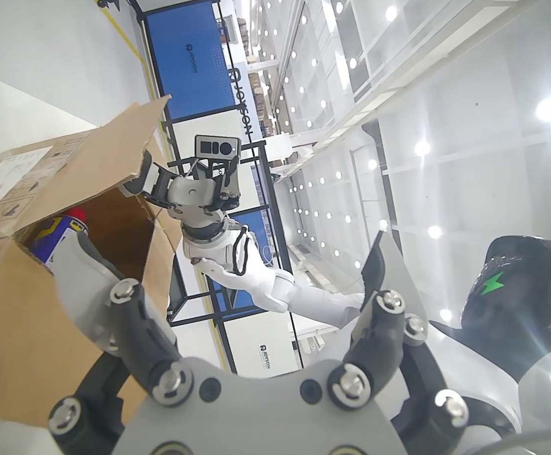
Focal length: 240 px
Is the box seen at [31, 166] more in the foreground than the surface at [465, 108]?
yes
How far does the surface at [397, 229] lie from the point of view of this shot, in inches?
around 206.2in
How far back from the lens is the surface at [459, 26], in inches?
around 132.8in
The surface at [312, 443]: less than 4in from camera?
yes
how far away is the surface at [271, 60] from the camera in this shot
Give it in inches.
around 206.7in
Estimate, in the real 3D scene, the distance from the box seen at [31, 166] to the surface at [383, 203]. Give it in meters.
around 5.741m
